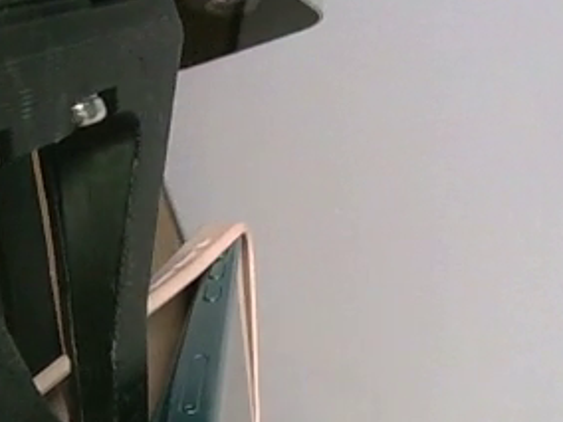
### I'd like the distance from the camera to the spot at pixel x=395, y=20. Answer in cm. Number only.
61.3

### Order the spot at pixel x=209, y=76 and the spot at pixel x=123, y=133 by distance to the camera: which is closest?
spot at pixel x=123, y=133

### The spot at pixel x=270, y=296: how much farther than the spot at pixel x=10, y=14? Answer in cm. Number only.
53.6

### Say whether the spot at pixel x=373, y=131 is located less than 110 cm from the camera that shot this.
Yes

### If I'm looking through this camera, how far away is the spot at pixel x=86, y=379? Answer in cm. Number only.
10.9

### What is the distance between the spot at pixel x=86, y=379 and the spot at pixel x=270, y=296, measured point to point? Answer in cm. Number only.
50.9

